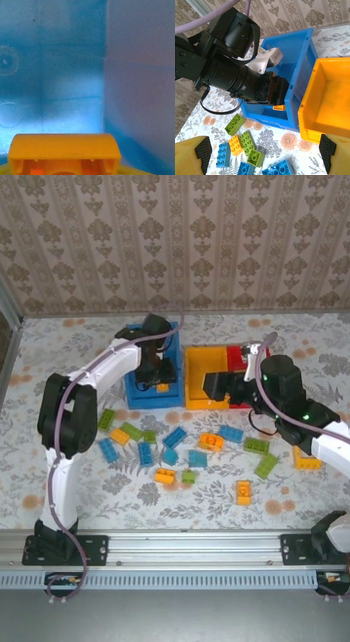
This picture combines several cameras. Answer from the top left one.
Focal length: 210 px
fingertip centering move for the orange-yellow lego at x=63, y=167 (inches; count right and up as positive): [0.0, 0.9]
